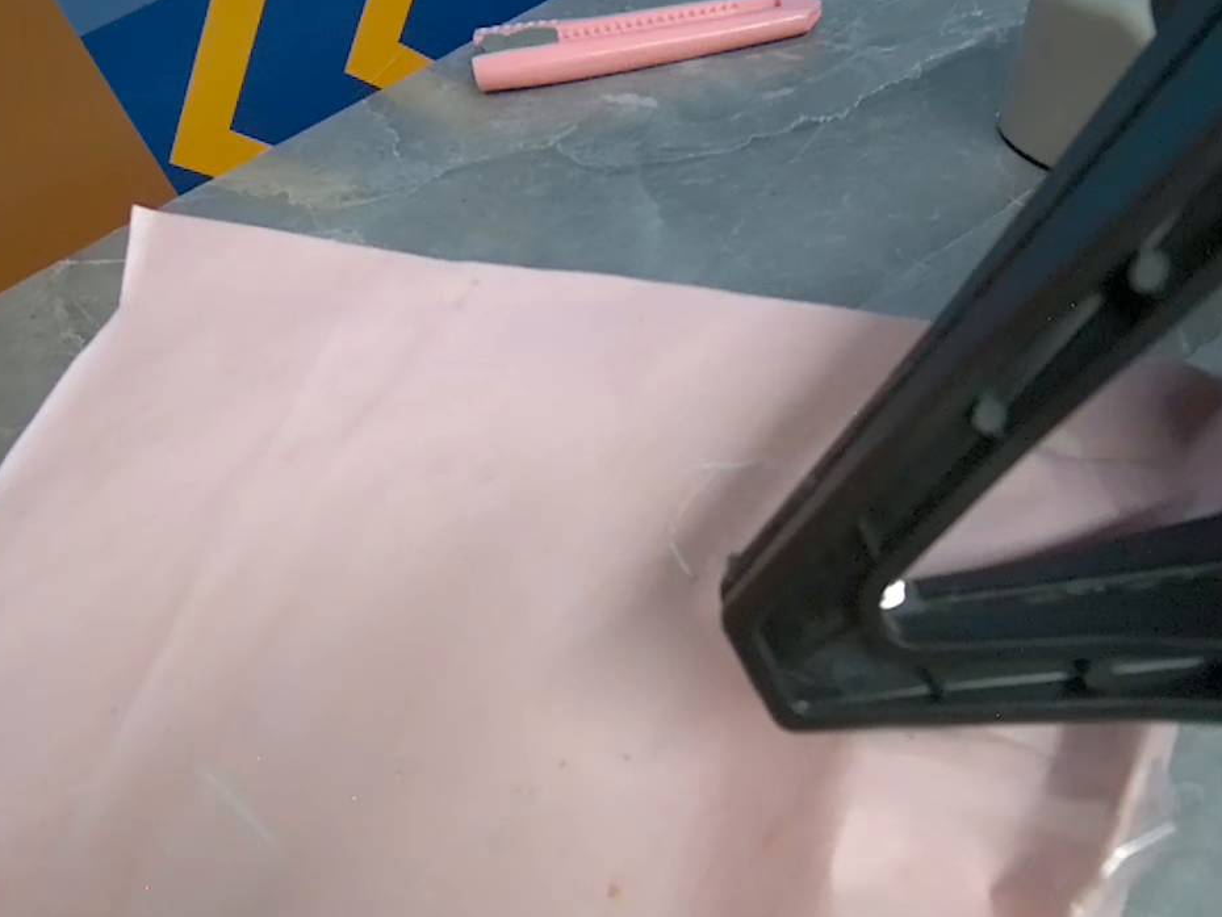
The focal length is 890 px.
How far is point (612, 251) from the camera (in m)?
0.301
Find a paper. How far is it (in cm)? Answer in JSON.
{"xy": [294, 740], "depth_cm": 12.2}
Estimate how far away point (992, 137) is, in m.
0.307
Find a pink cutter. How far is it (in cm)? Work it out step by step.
Position in the image: (540, 50)
Endpoints: (474, 61), (820, 14)
Apparent span = √((820 − 474)² + (61 − 14)²) = 349 px
True span ≈ 14.0 cm
Depth = focal length × true span ÷ apparent span = 890 × 14.0 ÷ 349 = 35.7 cm
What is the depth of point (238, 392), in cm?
15.6
